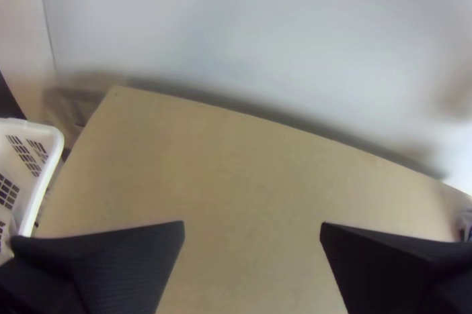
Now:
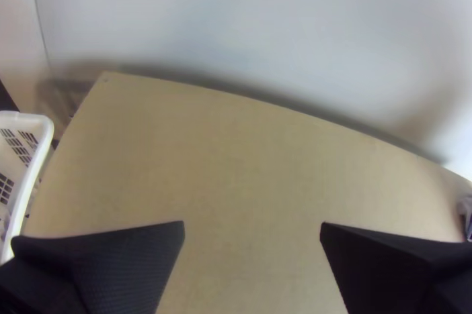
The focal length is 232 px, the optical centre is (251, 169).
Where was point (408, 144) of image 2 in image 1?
[408, 159]
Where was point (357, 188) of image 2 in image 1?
[356, 203]
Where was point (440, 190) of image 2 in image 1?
[439, 204]
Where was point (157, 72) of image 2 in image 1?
[164, 85]
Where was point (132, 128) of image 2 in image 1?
[140, 141]
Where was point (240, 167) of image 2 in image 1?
[243, 182]
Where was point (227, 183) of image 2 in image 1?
[231, 197]
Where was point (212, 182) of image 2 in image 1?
[216, 196]
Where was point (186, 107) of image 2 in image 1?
[192, 122]
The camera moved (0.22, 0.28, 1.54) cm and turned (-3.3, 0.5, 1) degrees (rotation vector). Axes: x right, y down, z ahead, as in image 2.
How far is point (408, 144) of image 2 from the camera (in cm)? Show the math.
In image 1: (408, 159)
Lens distortion: too large to triangulate
Depth by eye ≈ 65.4 cm
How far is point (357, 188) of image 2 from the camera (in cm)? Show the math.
In image 1: (356, 203)
Lens distortion: too large to triangulate
Depth by eye ≈ 40.5 cm
